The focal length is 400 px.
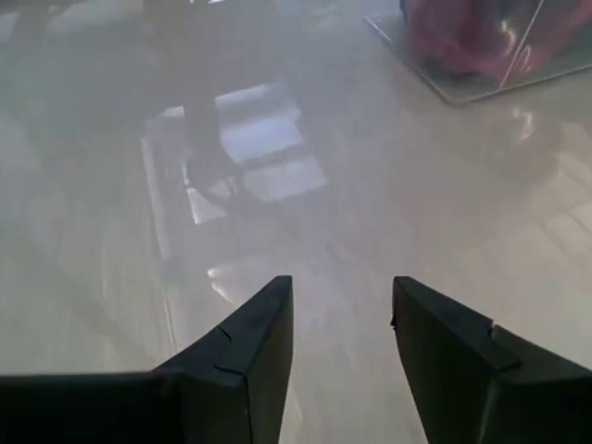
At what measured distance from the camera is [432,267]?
18.7 cm

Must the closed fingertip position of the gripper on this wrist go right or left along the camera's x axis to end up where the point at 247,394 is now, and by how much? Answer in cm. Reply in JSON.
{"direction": "left", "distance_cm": 2.1}

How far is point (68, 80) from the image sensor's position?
1.016 ft

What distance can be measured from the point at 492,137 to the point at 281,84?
14.6cm

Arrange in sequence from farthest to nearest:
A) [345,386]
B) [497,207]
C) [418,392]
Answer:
[497,207]
[345,386]
[418,392]

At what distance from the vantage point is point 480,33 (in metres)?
0.229

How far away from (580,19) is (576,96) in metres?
0.049

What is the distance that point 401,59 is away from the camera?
30.0 cm

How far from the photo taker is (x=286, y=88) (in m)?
0.286

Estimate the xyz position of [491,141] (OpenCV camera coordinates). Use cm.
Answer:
(11.8, -4.9, 23.9)

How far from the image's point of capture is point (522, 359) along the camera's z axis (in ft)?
0.202

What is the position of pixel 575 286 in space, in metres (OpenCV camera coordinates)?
(0.126, 0.029, 0.176)

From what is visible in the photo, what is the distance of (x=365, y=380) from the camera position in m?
0.157

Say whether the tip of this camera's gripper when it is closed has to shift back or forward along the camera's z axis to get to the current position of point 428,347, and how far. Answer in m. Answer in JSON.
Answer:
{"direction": "back", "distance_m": 0.028}

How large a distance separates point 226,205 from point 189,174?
35 mm

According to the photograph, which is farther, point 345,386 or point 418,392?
point 345,386

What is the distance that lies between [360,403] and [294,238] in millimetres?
83

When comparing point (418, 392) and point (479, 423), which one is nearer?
point (479, 423)

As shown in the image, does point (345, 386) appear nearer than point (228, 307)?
Yes

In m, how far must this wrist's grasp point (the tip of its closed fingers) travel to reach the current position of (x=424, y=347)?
0.030

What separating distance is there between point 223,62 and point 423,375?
0.290 m

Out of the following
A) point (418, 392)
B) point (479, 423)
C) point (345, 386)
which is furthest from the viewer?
point (345, 386)

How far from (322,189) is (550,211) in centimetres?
11.9

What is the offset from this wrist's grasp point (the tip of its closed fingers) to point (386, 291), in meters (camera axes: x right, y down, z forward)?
(0.027, 0.012, 0.072)

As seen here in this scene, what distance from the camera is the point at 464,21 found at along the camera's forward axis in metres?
0.228

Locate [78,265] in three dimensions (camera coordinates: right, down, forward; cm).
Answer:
(-10.7, 2.2, 20.0)

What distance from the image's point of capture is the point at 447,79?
276mm
